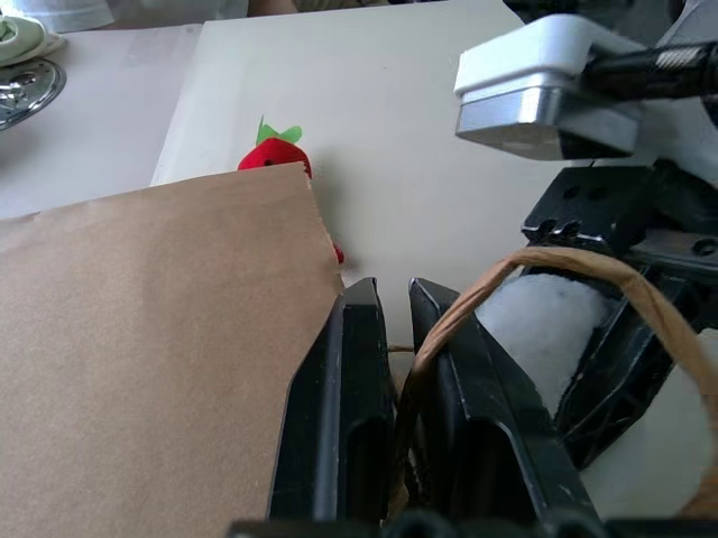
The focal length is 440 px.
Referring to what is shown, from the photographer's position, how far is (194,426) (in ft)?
0.31

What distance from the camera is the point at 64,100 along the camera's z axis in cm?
43.7

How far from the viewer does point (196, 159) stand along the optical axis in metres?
0.35

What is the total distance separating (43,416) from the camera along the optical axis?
0.10 meters

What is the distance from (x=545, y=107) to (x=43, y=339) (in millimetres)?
139

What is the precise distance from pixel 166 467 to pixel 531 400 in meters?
0.07

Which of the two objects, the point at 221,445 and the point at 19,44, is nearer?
the point at 221,445

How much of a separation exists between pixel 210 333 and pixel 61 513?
1.82 inches

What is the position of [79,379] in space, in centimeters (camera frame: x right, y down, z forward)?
(-6.8, 2.6, 10.7)

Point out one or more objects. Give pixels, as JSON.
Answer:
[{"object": "cord handle", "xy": [572, 260]}]

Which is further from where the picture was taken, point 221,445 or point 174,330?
point 174,330

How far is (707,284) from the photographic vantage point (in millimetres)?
110

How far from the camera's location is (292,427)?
0.206ft

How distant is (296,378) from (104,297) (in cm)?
8.5

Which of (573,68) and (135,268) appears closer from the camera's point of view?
(573,68)

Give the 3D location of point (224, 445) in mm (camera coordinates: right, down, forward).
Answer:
(-28, 36, 91)

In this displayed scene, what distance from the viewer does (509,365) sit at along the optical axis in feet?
0.22

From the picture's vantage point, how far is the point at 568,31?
96mm
